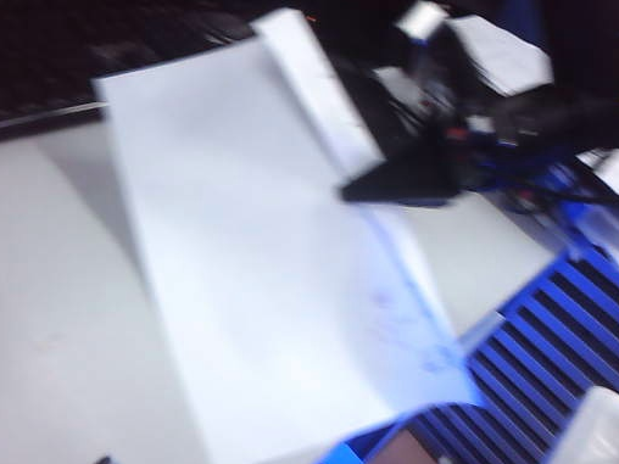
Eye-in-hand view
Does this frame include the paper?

yes

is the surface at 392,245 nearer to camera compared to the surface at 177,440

no

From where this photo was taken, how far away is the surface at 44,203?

40.2 centimeters

